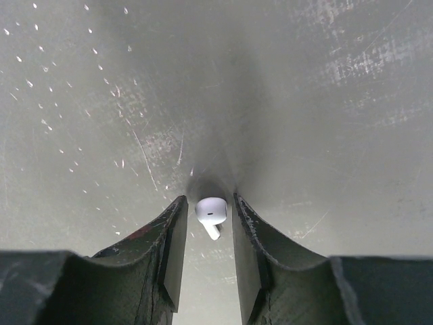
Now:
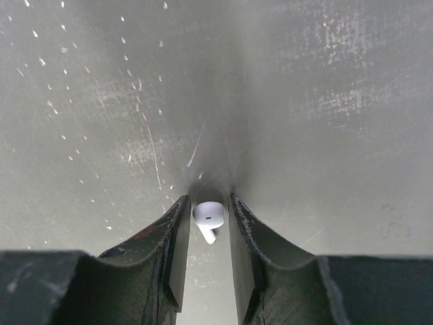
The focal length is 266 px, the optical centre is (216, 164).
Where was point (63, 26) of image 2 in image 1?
[41, 47]
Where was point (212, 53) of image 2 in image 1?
[179, 49]
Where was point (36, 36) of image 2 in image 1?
[20, 60]
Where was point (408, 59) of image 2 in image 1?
[382, 20]
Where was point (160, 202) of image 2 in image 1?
[159, 203]
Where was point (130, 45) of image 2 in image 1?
[102, 54]
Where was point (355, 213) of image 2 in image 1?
[358, 193]
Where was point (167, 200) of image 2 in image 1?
[165, 200]
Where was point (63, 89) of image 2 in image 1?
[53, 106]
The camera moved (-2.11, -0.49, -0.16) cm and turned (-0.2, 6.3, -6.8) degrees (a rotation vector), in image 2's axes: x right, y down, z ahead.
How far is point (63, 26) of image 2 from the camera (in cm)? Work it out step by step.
Match in image 1: (41, 47)
Lens distortion: small
Corrected for the turn = (41, 47) rotated by (0.2, -6.3, 6.8) degrees = (12, 13)
Shift in x = 12 − 63 = -51 px
Pixels from centre = 12 − 216 = -204 px
Depth = (focal length × move right − pixels from centre × move ahead) / shift = (266 × (-2.11) − (-204) × (-0.16)) / (-51) = (-561.26 − 32.64) / (-51) = -593.9 / (-51) = 11.6 cm
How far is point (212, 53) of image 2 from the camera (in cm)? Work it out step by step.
Match in image 1: (179, 49)
Lens distortion: small
Corrected for the turn = (179, 49) rotated by (0.2, -6.3, 6.8) degrees = (163, 40)
Shift in x = 163 − 212 = -49 px
Pixels from centre = 163 − 216 = -53 px
Depth = (focal length × move right − pixels from centre × move ahead) / shift = (266 × (-2.11) − (-53) × (-0.16)) / (-49) = (-561.26 − 8.48) / (-49) = -569.74 / (-49) = 11.6 cm
